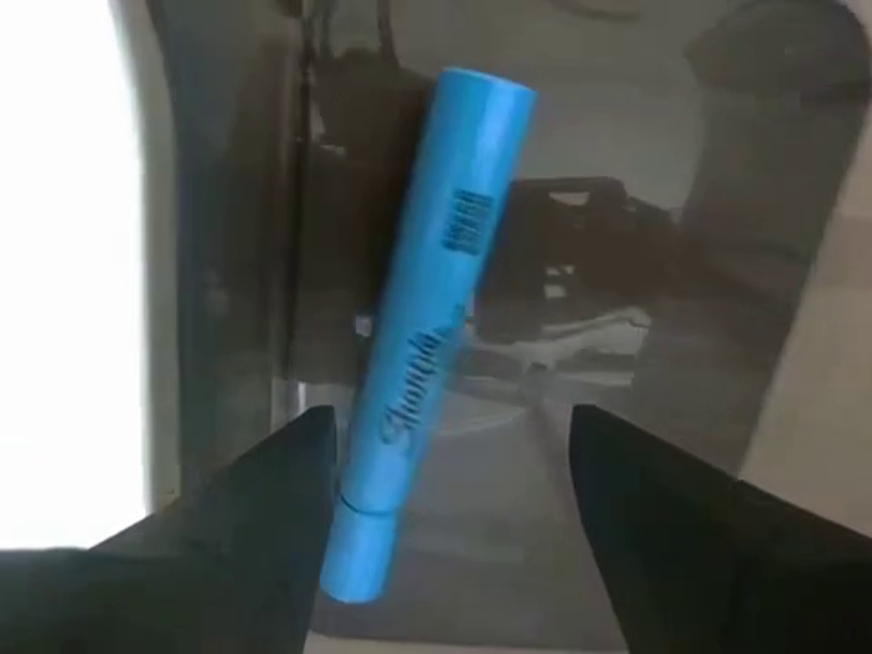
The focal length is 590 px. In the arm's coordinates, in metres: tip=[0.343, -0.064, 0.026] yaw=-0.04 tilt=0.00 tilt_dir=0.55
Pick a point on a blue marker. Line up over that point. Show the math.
Blue marker: pixel (416, 311)
Going straight down, the gripper lands at: (445, 359)
Gap right in the picture ~ -0.008 m
Gap up in the picture ~ 0.020 m
Picture right, in the arm's axes = (cos(yaw), sin(yaw)) = (cos(-0.04), sin(-0.04)) = (0.999, -0.040)
Picture up, in the arm's axes = (-sin(yaw), cos(yaw)) = (0.040, 0.999)
Move = gap right * picture right + gap up * picture up = -0.008 * (0.999, -0.040) + 0.020 * (0.040, 0.999) = (-0.007, 0.020) m
New position = tip + move = (0.343, -0.064) + (-0.007, 0.020) = (0.336, -0.044) m
Length of the move = sqrt((-0.007)**2 + 0.020**2) = 0.021 m
Lined up already (within 0.02 m)? 0.021 >= 0.02, so no
